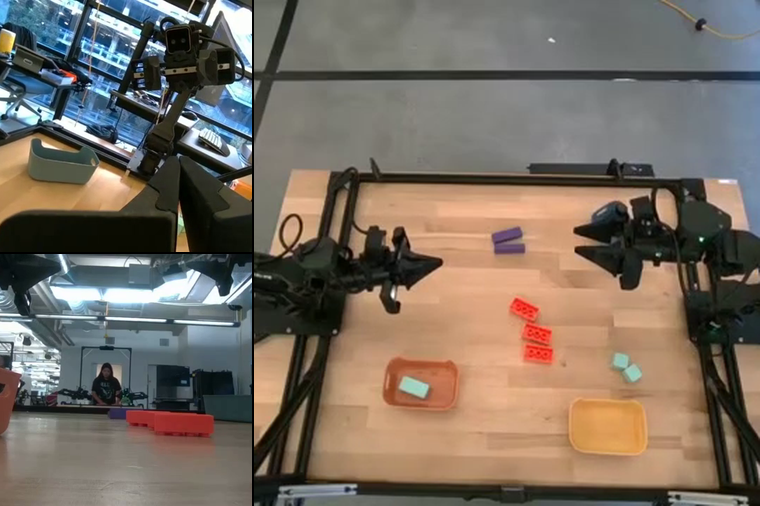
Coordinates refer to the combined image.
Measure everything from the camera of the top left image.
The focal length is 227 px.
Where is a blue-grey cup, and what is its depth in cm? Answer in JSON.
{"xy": [62, 162], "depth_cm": 49.3}
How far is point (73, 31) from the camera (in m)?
3.32
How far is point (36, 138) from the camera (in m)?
0.53
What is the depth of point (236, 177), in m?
0.70
